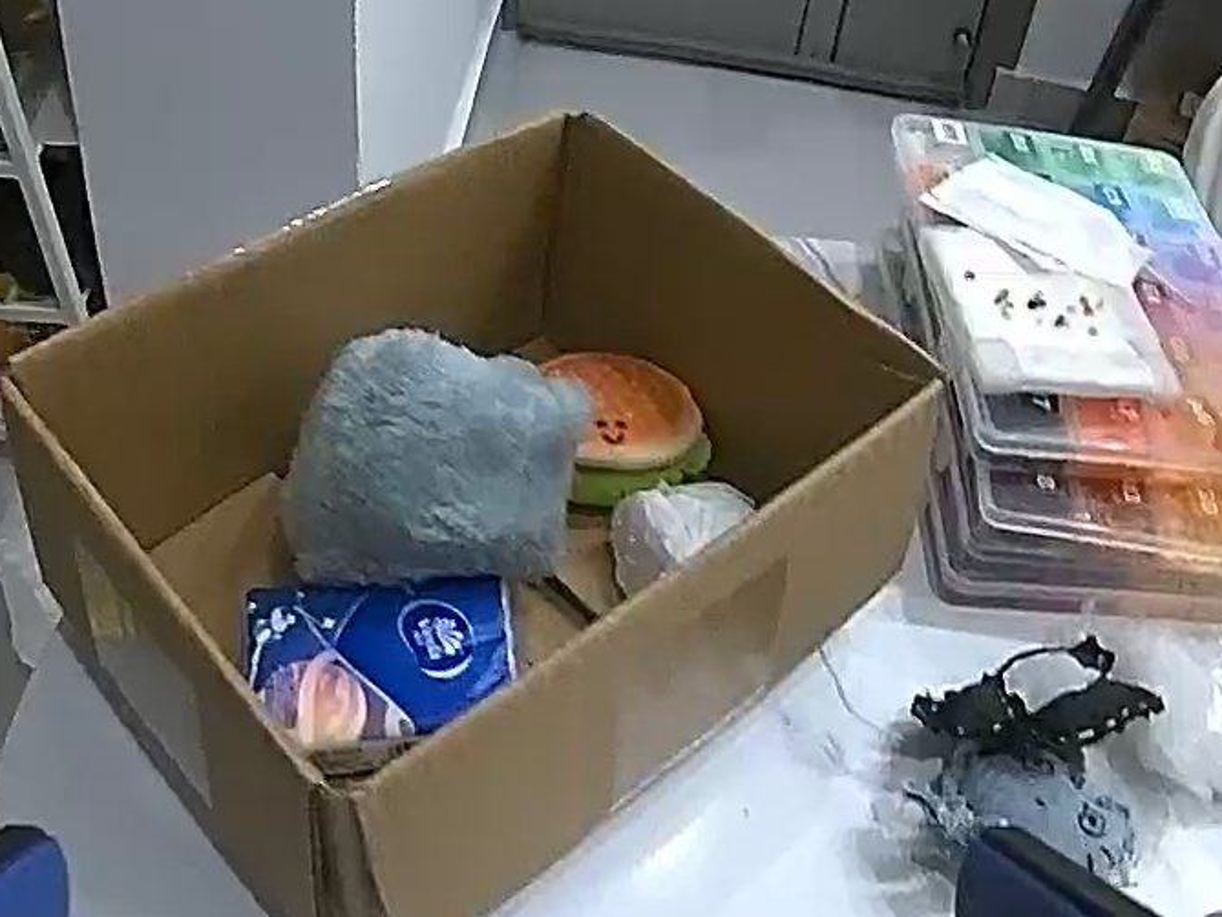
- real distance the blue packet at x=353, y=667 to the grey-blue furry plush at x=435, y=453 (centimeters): 6.0
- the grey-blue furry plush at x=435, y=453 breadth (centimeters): 7.1
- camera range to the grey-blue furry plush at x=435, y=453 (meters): 0.340
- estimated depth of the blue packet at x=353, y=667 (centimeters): 35.1
